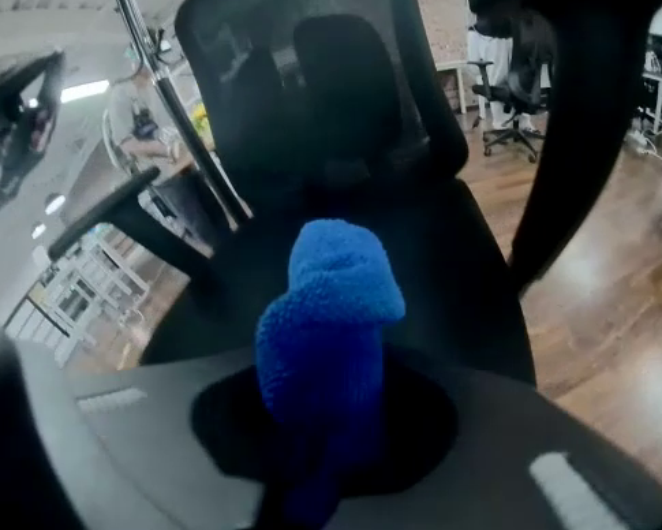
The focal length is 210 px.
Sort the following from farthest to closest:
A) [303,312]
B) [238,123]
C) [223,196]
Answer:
[223,196], [238,123], [303,312]

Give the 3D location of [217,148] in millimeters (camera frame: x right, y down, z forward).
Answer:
(-234, -233, 348)

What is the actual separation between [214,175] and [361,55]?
0.52 m

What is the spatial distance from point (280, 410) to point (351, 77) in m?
0.36

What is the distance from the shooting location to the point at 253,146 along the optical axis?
0.33 m

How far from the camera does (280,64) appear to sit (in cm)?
21.9

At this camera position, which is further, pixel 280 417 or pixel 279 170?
pixel 279 170

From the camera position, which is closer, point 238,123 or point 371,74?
point 371,74

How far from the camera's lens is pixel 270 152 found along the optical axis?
33.6 centimetres

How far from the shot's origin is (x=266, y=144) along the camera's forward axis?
1.063ft

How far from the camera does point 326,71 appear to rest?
0.720 ft

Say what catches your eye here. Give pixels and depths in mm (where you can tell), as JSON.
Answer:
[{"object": "cloth", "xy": [331, 320], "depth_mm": 62}, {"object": "seat", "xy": [471, 279]}]

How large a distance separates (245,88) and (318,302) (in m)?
0.38

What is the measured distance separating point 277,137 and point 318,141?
74 millimetres

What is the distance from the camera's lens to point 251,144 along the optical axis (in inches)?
12.90

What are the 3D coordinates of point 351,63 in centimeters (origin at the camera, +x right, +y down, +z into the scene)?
(3.0, -27.7, 20.6)

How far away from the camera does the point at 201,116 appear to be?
0.60 metres

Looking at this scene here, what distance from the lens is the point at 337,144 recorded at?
310mm
